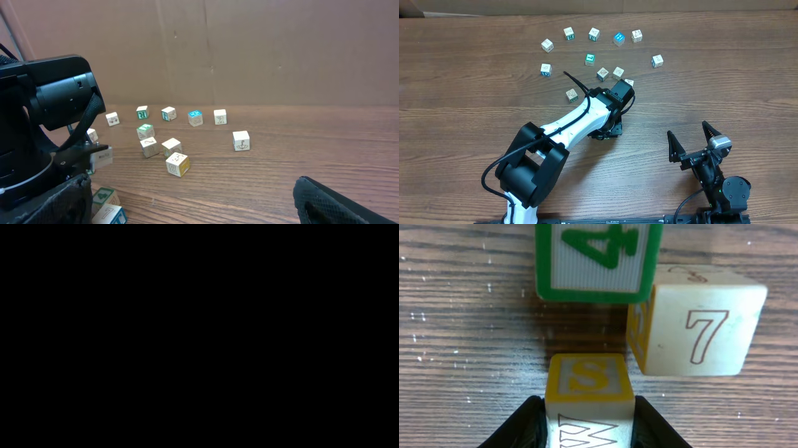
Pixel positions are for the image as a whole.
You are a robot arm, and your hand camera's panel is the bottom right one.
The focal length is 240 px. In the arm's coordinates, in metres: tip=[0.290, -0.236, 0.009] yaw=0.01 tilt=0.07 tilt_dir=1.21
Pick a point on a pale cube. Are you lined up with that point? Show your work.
Pale cube: pixel (703, 331)
Spot straight below the gripper: (578, 409)
Error right in the picture: about 0.034 m
Error up in the picture: about 0.041 m
Picture right, in the arm's axes = (cos(yaw), sin(yaw)) = (cos(0.01), sin(0.01)) = (1.000, 0.010)
Picture up, in the arm's axes = (-sin(yaw), cos(yaw)) = (-0.010, 1.000)
Move = error right * picture right + error up * picture up = 0.034 * (1.000, 0.010) + 0.041 * (-0.010, 1.000) = (0.034, 0.041) m
New position = tip + move = (0.290, -0.236) + (0.034, 0.041) = (0.324, -0.195) m
Distance to move = sqrt(0.034^2 + 0.041^2) = 0.053 m
Lined up (within 0.02 m)? 0.053 >= 0.02, so no
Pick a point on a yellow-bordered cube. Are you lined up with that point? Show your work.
Yellow-bordered cube: pixel (589, 385)
Spot straight below the gripper: (578, 409)
Error right in the picture: about 0.004 m
Error up in the picture: about 0.015 m
Picture right, in the arm's axes = (cos(yaw), sin(yaw)) = (cos(0.01), sin(0.01)) = (1.000, 0.010)
Picture up, in the arm's axes = (-sin(yaw), cos(yaw)) = (-0.010, 1.000)
Move = error right * picture right + error up * picture up = 0.004 * (1.000, 0.010) + 0.015 * (-0.010, 1.000) = (0.004, 0.015) m
New position = tip + move = (0.290, -0.236) + (0.004, 0.015) = (0.294, -0.221) m
Distance to move = sqrt(0.004^2 + 0.015^2) = 0.016 m
Lined up (within 0.02 m)? 0.016 < 0.02, so yes
